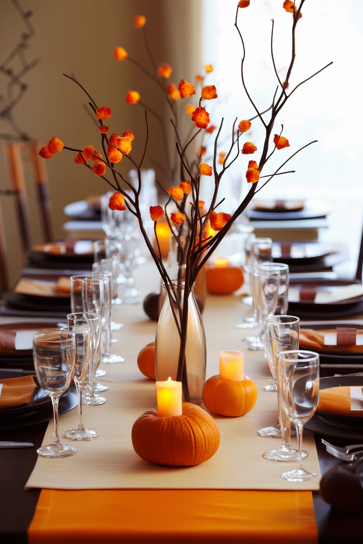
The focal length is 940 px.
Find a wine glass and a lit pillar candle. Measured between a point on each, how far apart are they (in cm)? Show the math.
Wine glass: pixel (298, 398), depth ≈ 124.9 cm
Lit pillar candle: pixel (168, 398), depth ≈ 132.1 cm
Difference in the image plane ≈ 17.4 cm
Depth difference = 132.1 - 124.9 = 7.2 cm
Distance = sqrt(difference in the image plane^2 + depth difference^2) = sqrt(17.4^2 + 7.2^2) = 18.8 cm
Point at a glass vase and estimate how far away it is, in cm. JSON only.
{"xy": [182, 342], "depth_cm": 145.9}
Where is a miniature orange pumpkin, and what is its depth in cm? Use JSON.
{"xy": [176, 437], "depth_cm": 129.3}
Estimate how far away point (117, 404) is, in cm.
155.3
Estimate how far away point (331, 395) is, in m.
1.435
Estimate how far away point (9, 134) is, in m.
4.862
